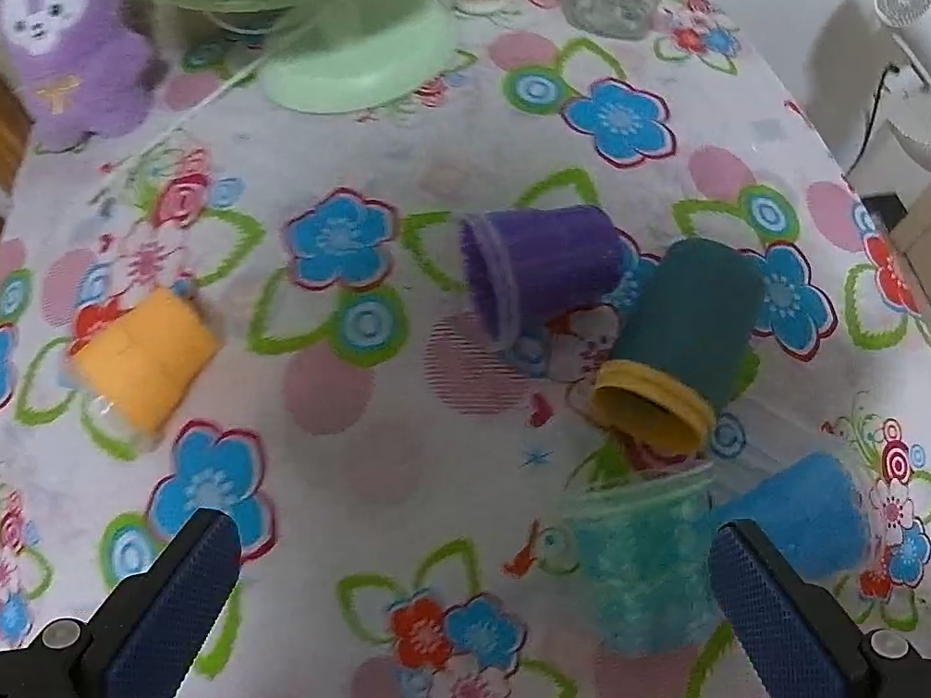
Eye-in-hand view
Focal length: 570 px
[request] Does the purple cup measure less than 5 inches from side to side?
[reply] yes
[request] What distance is the purple cup from the camera at in inches?
[reply] 10.8
[request] What depth would a depth sensor at the camera report for the purple plush toy in inches?
[reply] 13.2
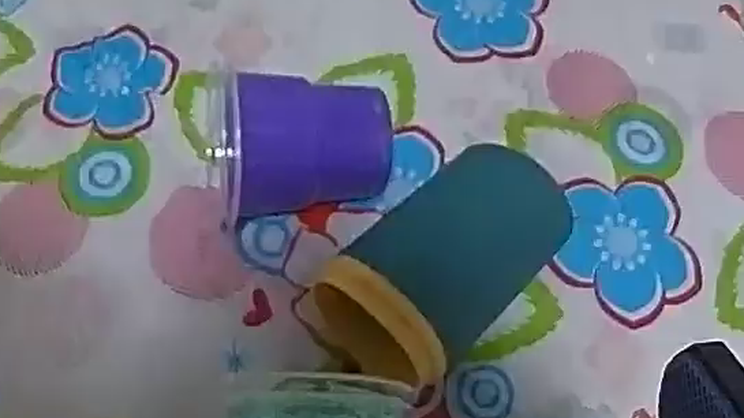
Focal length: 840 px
[request] What distance is the purple cup from the camera at in inches?
[reply] 14.4
